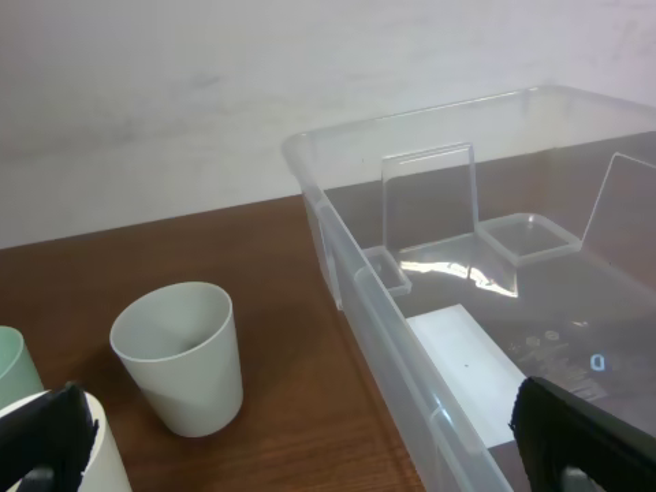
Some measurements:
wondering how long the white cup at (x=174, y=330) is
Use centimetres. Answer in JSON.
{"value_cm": 10.2}
